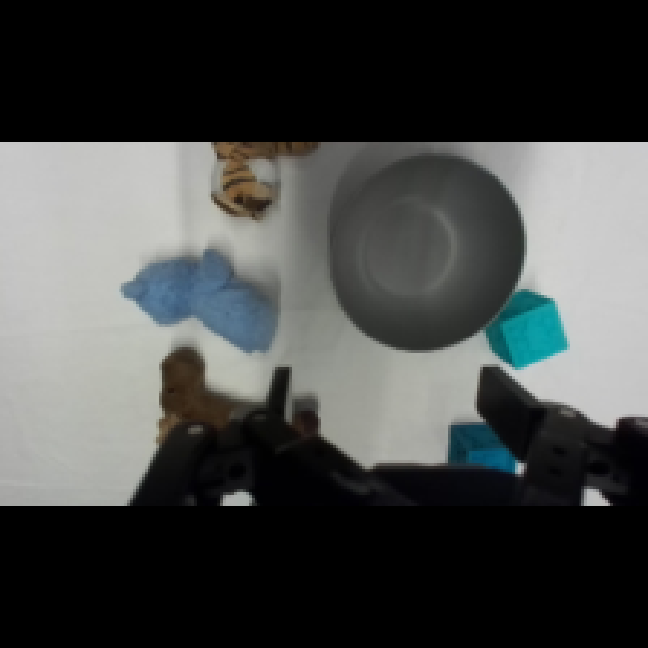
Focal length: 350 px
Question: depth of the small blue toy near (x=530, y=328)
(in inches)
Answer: The small blue toy near (x=530, y=328) sits about 14 in away.

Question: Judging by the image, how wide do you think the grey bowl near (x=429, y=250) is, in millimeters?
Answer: Best guess: 172 mm.

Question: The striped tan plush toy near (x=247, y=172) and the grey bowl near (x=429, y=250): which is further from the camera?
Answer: The grey bowl is deeper.

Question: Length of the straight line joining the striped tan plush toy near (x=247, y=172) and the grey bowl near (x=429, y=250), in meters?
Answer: Roughly 0.20 m.

